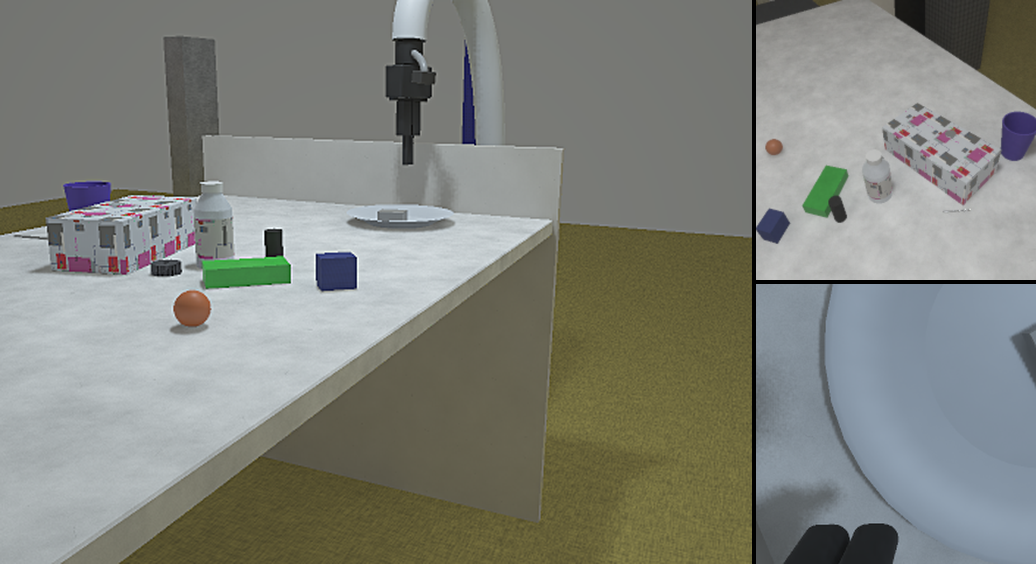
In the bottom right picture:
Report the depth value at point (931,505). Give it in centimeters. Approximately 25.0 centimeters
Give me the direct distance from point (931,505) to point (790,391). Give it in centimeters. Approximately 8.8 centimeters
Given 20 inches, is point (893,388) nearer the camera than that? Yes
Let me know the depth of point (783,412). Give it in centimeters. Approximately 26.6 centimeters
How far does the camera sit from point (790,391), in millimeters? Approximately 263 millimeters
